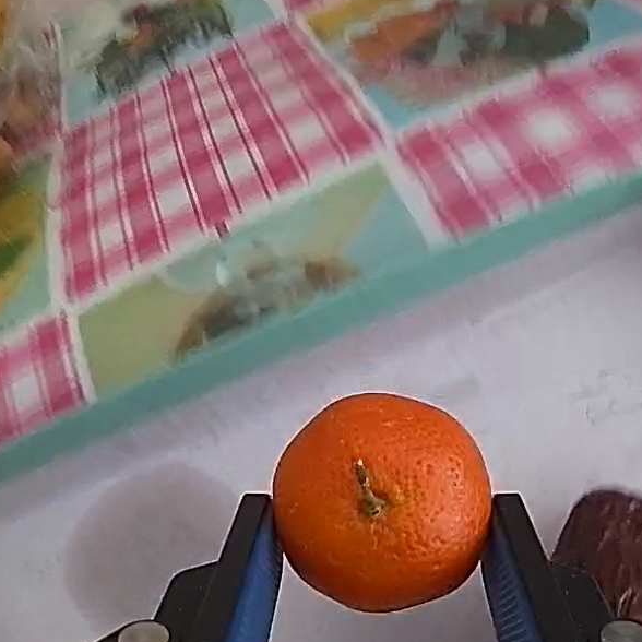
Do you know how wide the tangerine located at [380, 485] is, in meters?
Maybe 0.037 meters.
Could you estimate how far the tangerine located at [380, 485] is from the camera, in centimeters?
I'd say 10.4 centimeters.
